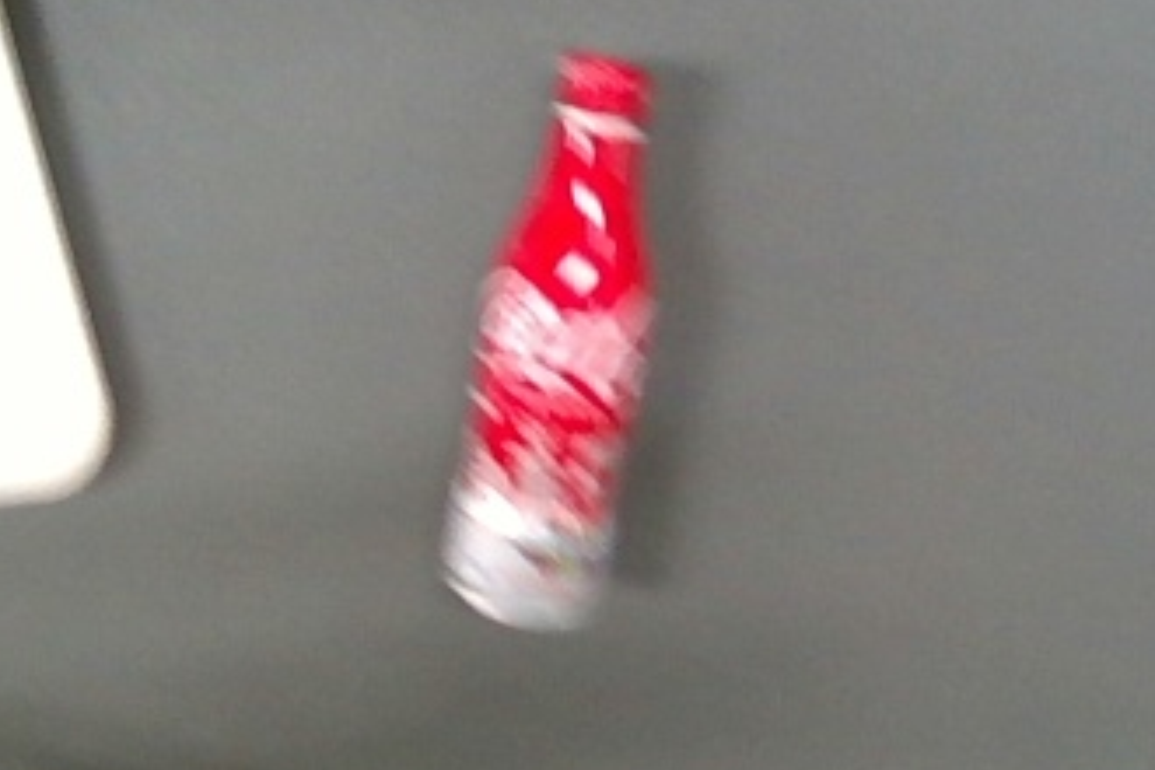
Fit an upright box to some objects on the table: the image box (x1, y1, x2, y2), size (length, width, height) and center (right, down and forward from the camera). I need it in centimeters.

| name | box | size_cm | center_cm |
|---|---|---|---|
| red bottle | [444, 52, 654, 630] | [18.6, 5.5, 5.1] | [-0.3, -1.3, 45.7] |

